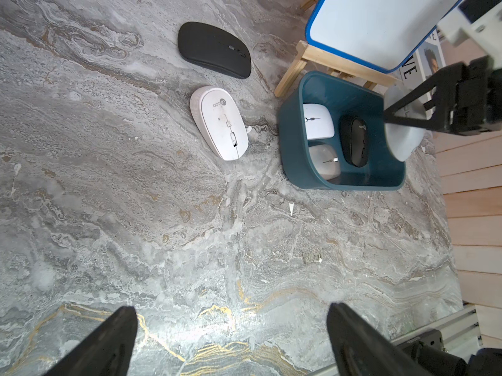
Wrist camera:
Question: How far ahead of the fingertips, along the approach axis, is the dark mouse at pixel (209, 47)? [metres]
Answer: 0.276 m

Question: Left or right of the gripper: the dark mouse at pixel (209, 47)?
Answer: left

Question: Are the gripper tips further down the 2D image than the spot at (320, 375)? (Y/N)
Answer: N

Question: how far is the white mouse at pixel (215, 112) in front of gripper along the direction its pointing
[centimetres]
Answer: 21.3 cm

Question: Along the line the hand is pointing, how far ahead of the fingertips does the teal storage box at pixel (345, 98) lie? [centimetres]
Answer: 33.0 cm

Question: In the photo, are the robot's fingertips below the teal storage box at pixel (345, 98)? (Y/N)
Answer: Y

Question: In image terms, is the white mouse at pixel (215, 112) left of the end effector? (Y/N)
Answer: Y

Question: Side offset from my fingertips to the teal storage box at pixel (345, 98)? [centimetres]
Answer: 19.5 cm to the right

